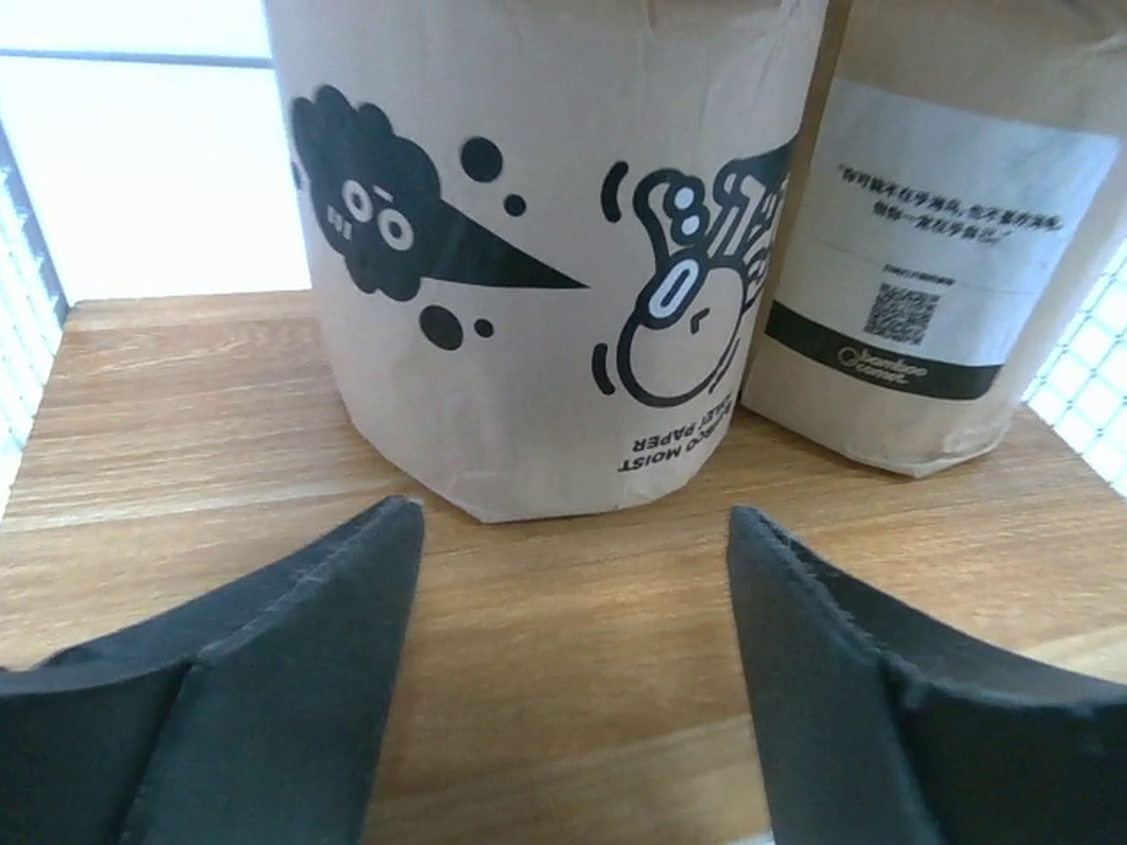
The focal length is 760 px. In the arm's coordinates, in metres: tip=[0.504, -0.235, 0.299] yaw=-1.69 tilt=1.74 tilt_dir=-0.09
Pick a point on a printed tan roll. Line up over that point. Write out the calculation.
Printed tan roll: at (1013, 113)
Where the gripper would land: (551, 606)
Offset right in the image ≈ 0.078 m
Offset up in the image ≈ 0.057 m
Image right, in the arm's axes = (cos(yaw), sin(yaw)) = (cos(-1.69), sin(-1.69)) = (-0.119, -0.993)
Image up, in the arm's axes = (-sin(yaw), cos(yaw)) = (0.993, -0.119)
Move = offset right * image right + offset up * image up = 0.078 * (-0.119, -0.993) + 0.057 * (0.993, -0.119) = (0.047, -0.084) m
Goal = tip + move = (0.504, -0.235) + (0.047, -0.084) = (0.551, -0.319) m
Distance to move = sqrt(0.047^2 + (-0.084)^2) = 0.096 m
Lined up before moving (within 0.02 m)? 0.096 >= 0.02, so no
